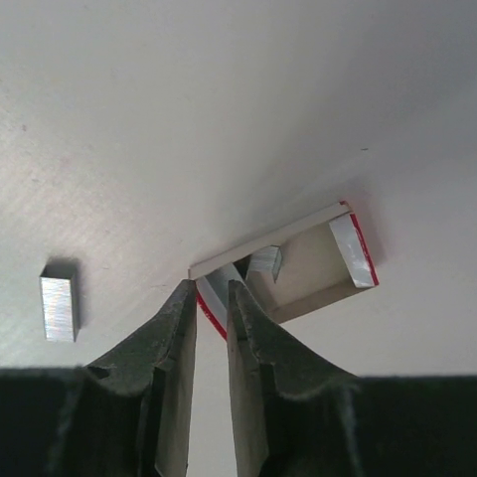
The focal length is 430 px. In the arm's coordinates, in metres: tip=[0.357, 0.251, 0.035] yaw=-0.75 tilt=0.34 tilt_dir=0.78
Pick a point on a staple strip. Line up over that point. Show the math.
Staple strip: at (266, 260)
Spot straight below the gripper: (209, 250)
Gap right in the picture ≈ 0.023 m
Gap up in the picture ≈ -0.004 m
Picture right, in the arm's axes = (cos(yaw), sin(yaw)) = (cos(-0.75), sin(-0.75)) = (0.732, -0.682)
Picture up, in the arm's axes = (-sin(yaw), cos(yaw)) = (0.682, 0.732)
Move = gap right × picture right + gap up × picture up = 0.023 × (0.732, -0.682) + (-0.004) × (0.682, 0.732) = (0.014, -0.019) m
Goal = tip + move = (0.357, 0.251) + (0.014, -0.019) = (0.371, 0.232) m
Distance to move = √(0.014² + (-0.019)²) = 0.024 m
Lined up before moving (within 0.02 m)? 0.024 ≥ 0.02, so no
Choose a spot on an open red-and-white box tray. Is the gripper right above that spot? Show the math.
Open red-and-white box tray: at (308, 273)
Spot straight below the gripper: (209, 250)
Gap right in the picture ≈ 0.041 m
Gap up in the picture ≈ -0.011 m
Picture right, in the arm's axes = (cos(yaw), sin(yaw)) = (cos(-0.75), sin(-0.75)) = (0.732, -0.682)
Picture up, in the arm's axes = (-sin(yaw), cos(yaw)) = (0.682, 0.732)
Move = gap right × picture right + gap up × picture up = 0.041 × (0.732, -0.682) + (-0.011) × (0.682, 0.732) = (0.023, -0.036) m
Goal = tip + move = (0.357, 0.251) + (0.023, -0.036) = (0.380, 0.215) m
Distance to move = √(0.023² + (-0.036)²) = 0.043 m
Lined up (within 0.02 m)? 0.043 ≥ 0.02, so no
